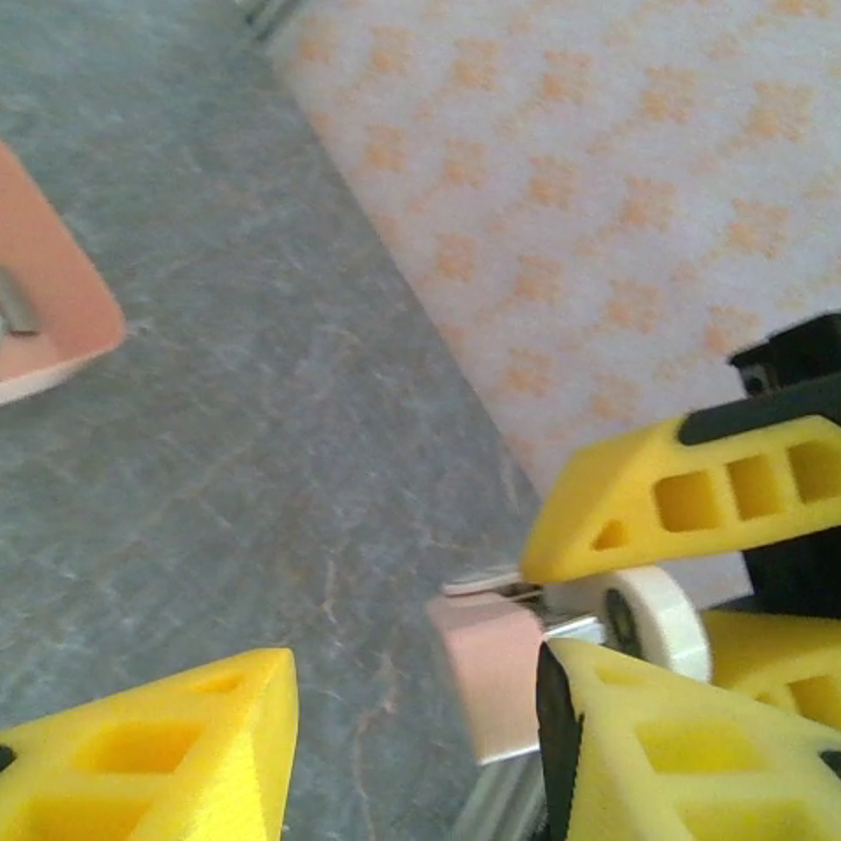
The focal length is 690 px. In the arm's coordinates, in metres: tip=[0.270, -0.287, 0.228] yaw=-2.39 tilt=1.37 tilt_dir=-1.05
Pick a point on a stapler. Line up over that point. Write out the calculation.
Stapler: at (494, 675)
Spot straight below the gripper: left of the picture
Error right in the picture ~ 0.020 m
Error up in the picture ~ 0.008 m
Picture right, in the arm's axes = (cos(yaw), sin(yaw)) = (cos(-2.39), sin(-2.39)) = (-0.731, -0.683)
Picture up, in the arm's axes = (-sin(yaw), cos(yaw)) = (0.683, -0.731)
Move = error right * picture right + error up * picture up = 0.020 * (-0.731, -0.683) + 0.008 * (0.683, -0.731) = (-0.009, -0.020) m
Target = tip + move = (0.270, -0.287) + (-0.009, -0.020) = (0.261, -0.307) m
Length of the move = sqrt((-0.009)**2 + (-0.020)**2) = 0.022 m
Lined up before the move (within 0.02 m)? 0.022 >= 0.02, so no
